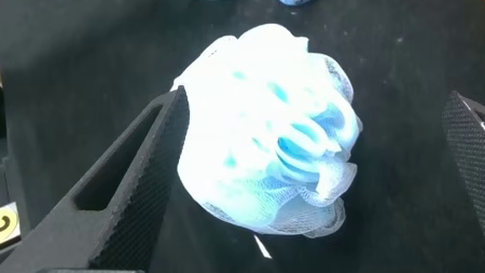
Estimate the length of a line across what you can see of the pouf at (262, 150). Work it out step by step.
Real span ~ 13.1 cm
Endpoints: (255, 231), (275, 24)
Apparent span = sqrt((275 - 255)**2 + (231 - 24)**2) = 208 px
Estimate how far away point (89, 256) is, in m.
0.068
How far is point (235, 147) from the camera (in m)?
0.201
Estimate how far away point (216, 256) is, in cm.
27.8
